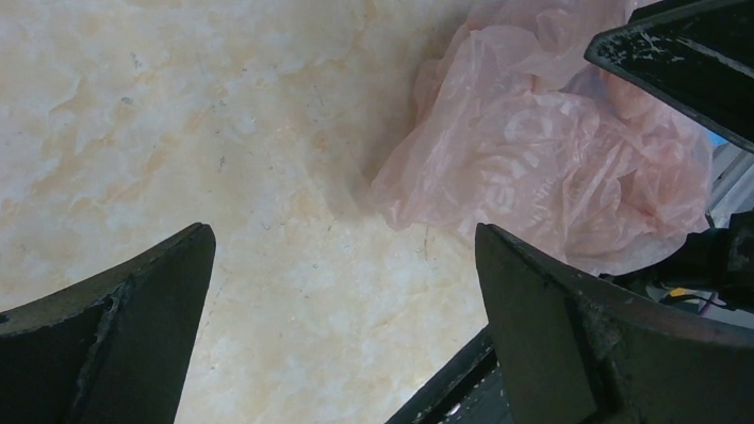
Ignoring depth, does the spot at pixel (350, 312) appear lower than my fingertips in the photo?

yes

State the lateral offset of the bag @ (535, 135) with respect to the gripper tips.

15 cm to the right

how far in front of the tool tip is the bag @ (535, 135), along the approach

about 18 cm

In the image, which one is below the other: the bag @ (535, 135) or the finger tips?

the finger tips

